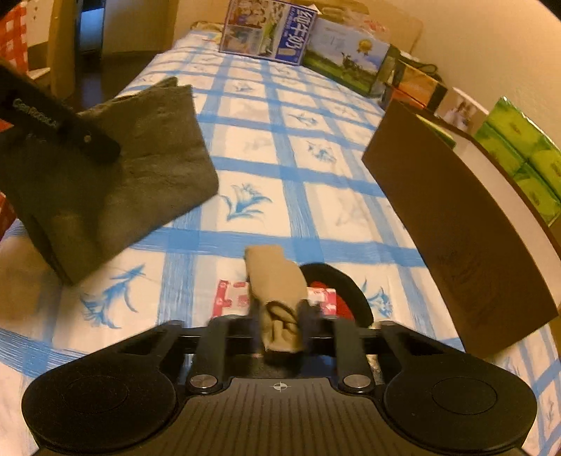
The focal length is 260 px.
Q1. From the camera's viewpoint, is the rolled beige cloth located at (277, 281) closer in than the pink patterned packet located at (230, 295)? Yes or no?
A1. Yes

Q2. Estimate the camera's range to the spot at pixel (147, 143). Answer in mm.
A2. 177 mm

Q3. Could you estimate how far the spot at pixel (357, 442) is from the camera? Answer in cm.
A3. 3.7 cm

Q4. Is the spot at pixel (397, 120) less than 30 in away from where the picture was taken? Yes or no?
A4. Yes

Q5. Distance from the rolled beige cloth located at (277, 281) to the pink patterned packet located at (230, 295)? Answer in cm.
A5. 5.8 cm

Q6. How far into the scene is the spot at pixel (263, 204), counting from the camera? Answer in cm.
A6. 25.9 cm

